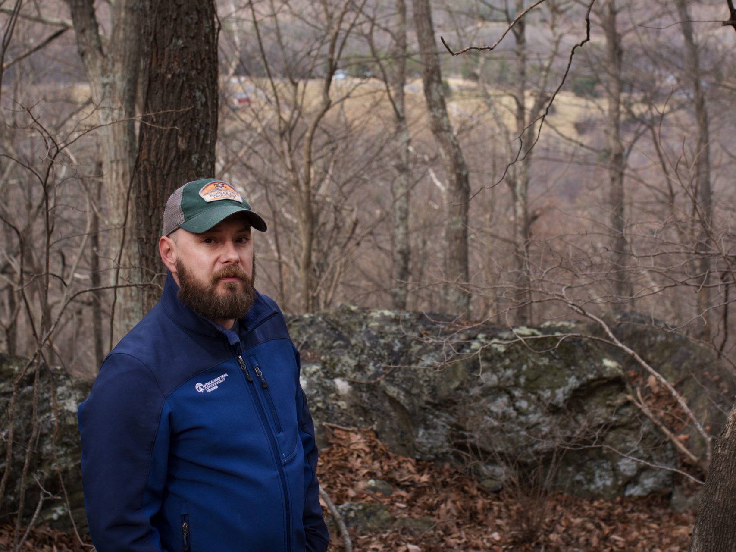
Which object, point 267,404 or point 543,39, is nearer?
point 267,404

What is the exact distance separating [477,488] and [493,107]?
10.4m

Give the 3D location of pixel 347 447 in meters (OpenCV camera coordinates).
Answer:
(-0.18, 1.49, 5.56)

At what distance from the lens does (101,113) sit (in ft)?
23.1

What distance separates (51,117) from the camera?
1229cm

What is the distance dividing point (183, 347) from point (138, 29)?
5.44m

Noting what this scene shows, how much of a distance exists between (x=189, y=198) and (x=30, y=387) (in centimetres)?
272

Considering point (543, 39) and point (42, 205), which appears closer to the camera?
point (42, 205)

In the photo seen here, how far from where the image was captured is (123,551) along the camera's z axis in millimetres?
1931

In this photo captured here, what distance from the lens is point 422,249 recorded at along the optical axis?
1765 cm

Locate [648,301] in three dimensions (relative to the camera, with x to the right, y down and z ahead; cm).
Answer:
(698, 63, 1593)

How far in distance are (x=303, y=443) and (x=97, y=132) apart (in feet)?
17.6

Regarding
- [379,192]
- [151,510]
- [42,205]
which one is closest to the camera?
[151,510]

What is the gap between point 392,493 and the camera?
17.0 feet

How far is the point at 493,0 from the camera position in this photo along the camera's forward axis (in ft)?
53.5

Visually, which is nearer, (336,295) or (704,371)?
(704,371)

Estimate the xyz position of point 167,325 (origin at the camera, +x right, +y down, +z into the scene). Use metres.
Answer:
(-0.70, 0.17, 2.22)

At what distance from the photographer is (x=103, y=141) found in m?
6.64

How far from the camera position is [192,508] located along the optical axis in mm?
2088

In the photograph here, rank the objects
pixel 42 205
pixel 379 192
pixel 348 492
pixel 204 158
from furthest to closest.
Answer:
pixel 379 192 > pixel 42 205 > pixel 348 492 > pixel 204 158

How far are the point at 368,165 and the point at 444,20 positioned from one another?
689 cm

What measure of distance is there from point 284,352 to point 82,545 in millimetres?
2486

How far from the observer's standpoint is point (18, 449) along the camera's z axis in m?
4.05
